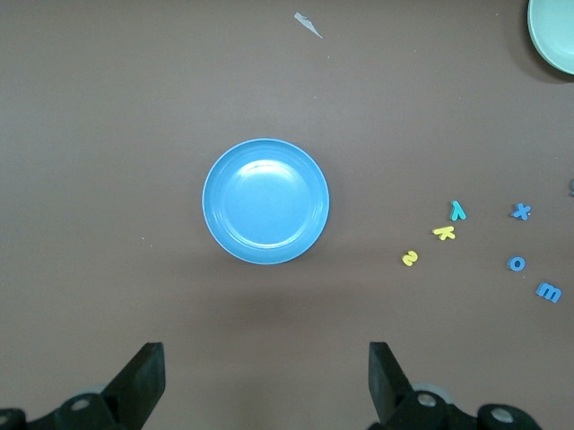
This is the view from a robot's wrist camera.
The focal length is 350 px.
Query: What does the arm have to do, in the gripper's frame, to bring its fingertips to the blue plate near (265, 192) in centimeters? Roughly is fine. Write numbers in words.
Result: left: three centimetres, up: seven centimetres and forward: forty centimetres
